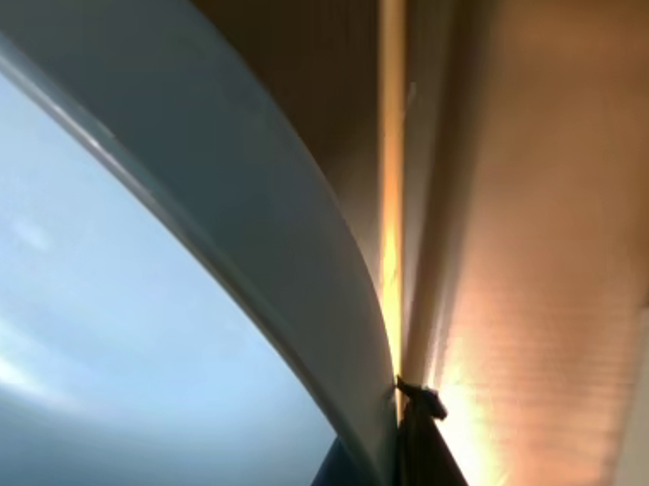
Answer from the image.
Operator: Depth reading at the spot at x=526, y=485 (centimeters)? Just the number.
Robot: 25.5
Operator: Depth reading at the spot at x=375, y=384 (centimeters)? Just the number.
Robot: 7.7
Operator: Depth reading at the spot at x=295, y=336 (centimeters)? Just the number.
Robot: 6.2
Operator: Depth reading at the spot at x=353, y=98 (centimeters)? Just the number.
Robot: 22.8
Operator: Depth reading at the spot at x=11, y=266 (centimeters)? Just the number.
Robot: 14.9
